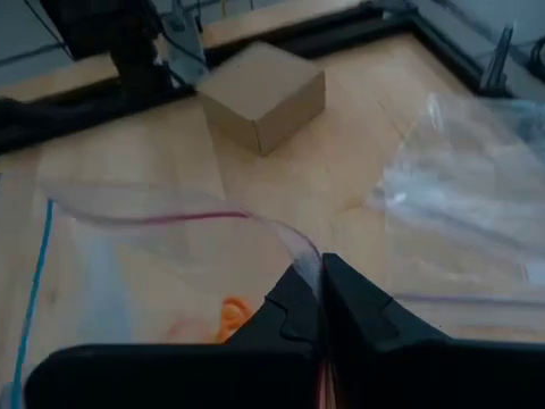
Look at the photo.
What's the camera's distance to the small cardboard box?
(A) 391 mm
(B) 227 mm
(A) 391 mm

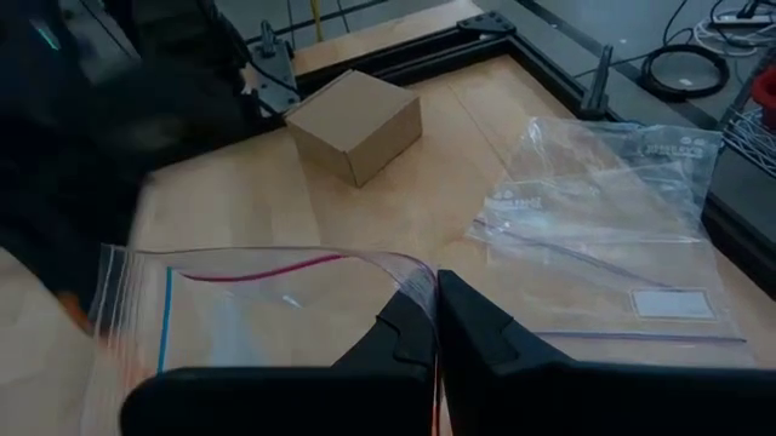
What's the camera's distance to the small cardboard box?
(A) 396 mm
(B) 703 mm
(A) 396 mm

